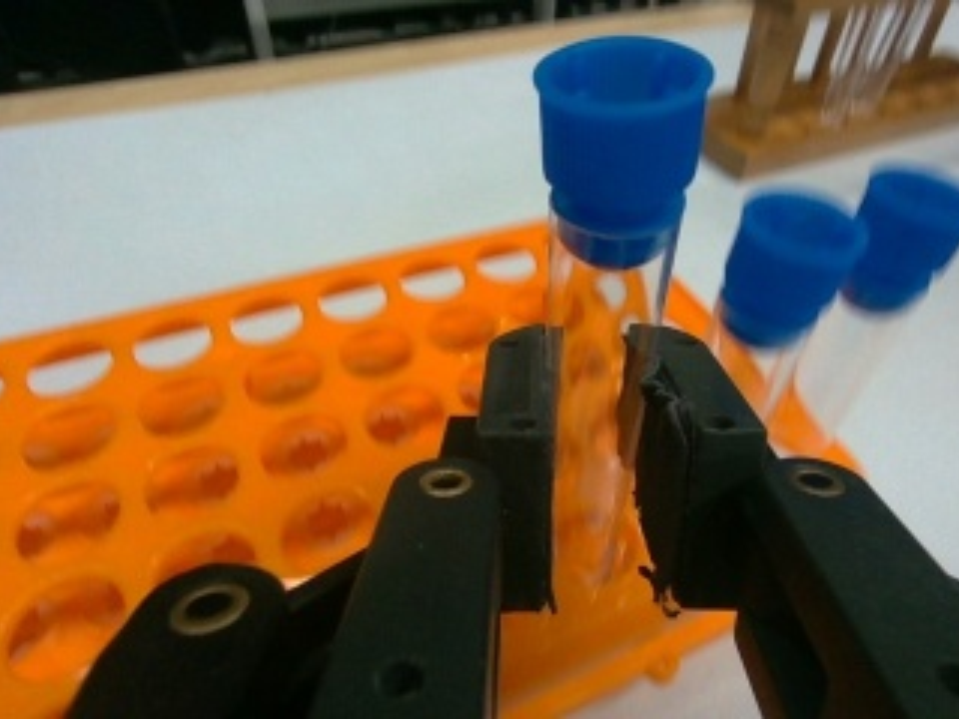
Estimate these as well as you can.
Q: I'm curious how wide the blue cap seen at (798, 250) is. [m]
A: Something like 0.014 metres.
